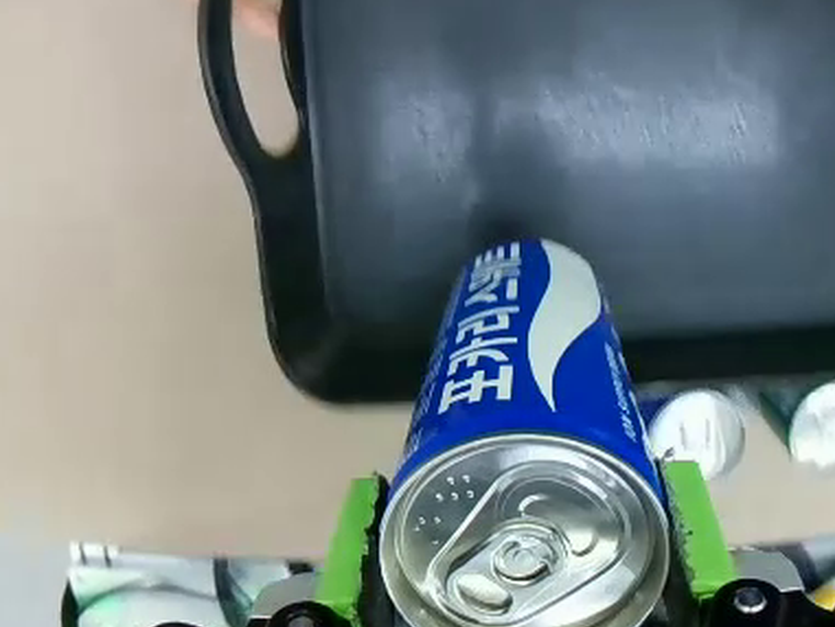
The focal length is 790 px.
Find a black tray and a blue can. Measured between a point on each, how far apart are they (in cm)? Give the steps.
Black tray: at (592, 7), depth ≈ 31.0 cm
Blue can: at (524, 529), depth ≈ 12.7 cm
Offset in the image plane ≈ 16.4 cm
Depth offset = 31.0 - 12.7 = 18.3 cm
Total distance = √(offset in the image plane² + depth offset²) = √(16.4² + 18.3²) = 24.6 cm
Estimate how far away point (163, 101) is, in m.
0.486
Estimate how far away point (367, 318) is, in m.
0.343
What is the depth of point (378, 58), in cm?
31.6
